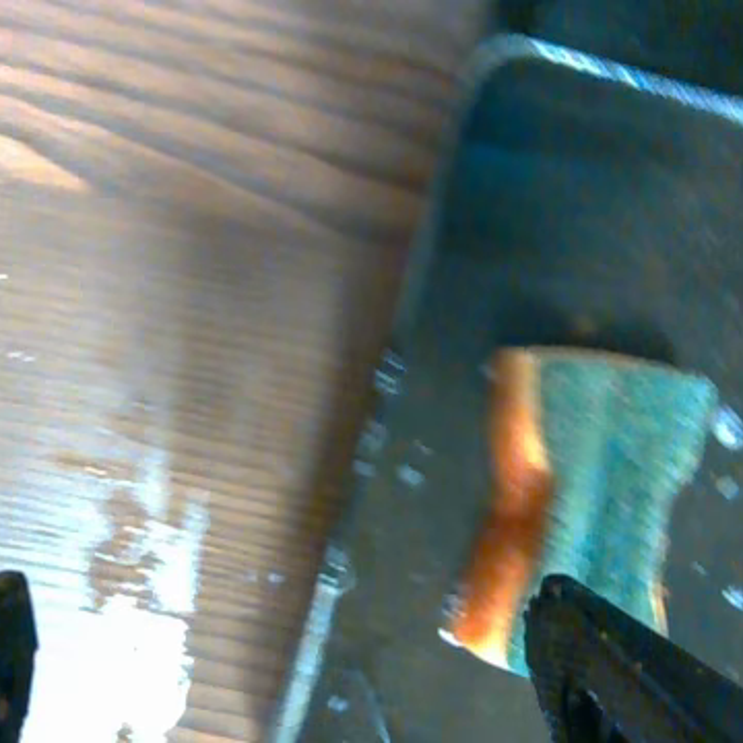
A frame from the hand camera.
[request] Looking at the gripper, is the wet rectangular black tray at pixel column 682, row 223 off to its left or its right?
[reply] Right
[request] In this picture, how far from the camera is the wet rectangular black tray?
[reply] 0.21 m
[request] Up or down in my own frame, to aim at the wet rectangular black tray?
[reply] Up
